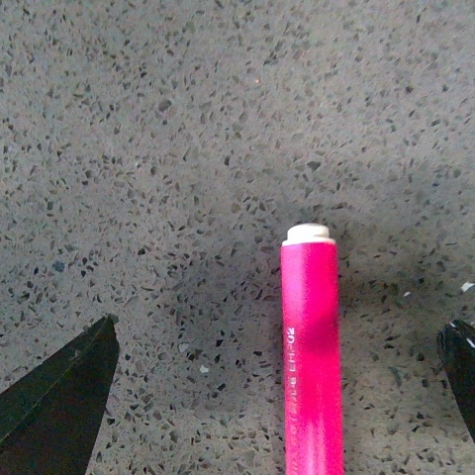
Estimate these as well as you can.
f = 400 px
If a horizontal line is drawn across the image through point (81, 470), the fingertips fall above it.
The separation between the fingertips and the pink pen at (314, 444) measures 1.2in.
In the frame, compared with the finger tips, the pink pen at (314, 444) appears lower.
